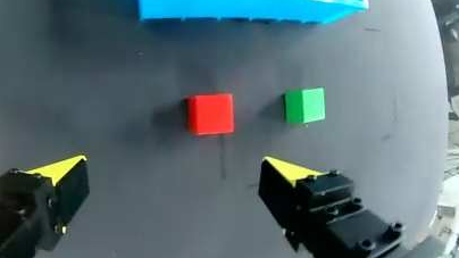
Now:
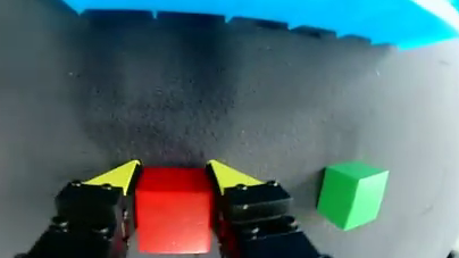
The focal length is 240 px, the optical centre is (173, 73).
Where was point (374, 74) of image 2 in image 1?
[307, 40]
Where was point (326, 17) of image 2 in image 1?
[268, 12]
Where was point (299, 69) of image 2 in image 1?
[258, 41]
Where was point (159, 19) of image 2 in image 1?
[184, 21]
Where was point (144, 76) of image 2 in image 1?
[181, 51]
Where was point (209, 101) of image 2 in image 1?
[215, 60]
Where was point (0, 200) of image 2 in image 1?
[89, 148]
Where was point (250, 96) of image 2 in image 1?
[235, 56]
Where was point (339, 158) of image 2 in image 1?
[291, 87]
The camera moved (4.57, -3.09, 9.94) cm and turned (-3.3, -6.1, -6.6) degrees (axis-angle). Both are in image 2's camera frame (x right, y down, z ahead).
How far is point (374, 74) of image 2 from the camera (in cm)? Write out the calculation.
In image 1: (307, 40)
Lens distortion: too large to triangulate
Depth by eye ≈ 11.3 cm
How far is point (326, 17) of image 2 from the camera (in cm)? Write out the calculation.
In image 1: (268, 12)
Lens distortion: too large to triangulate
Depth by eye ≈ 8.9 cm
